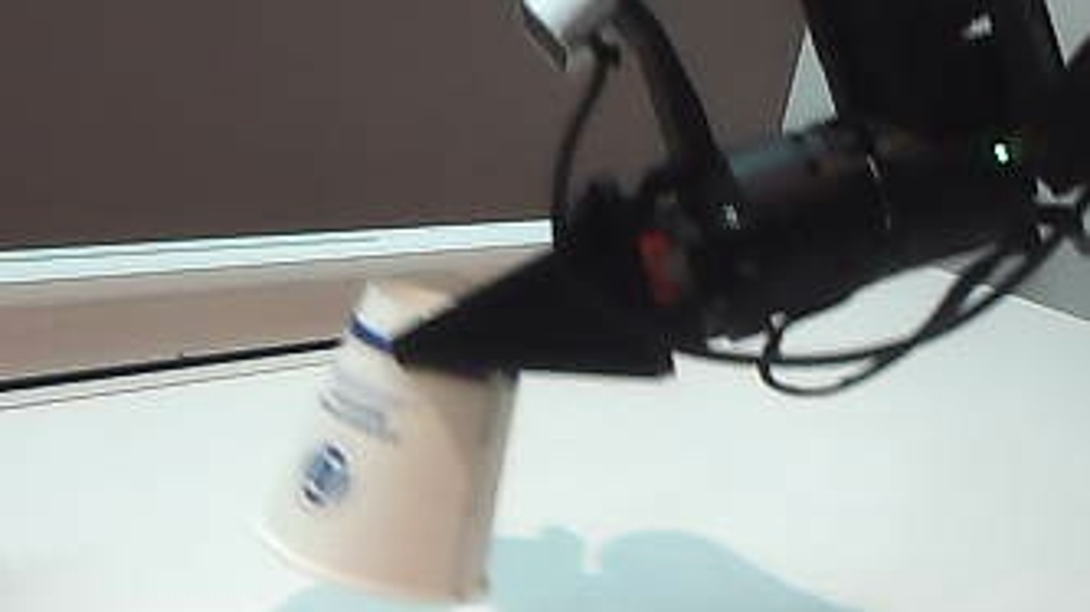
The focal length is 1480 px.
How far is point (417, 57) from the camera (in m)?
0.94
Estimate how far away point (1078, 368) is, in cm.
108.5
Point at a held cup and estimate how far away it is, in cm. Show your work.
Pixel: (400, 469)
Endpoints: (372, 591), (416, 283)
Apparent size = sqrt((416 - 372)**2 + (591 - 283)**2) = 311 px
Physical size ~ 9.5 cm
Depth = focal length * physical size / apparent size = 1480 * 9.5 / 311 = 45.2 cm
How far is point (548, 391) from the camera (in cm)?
80.6
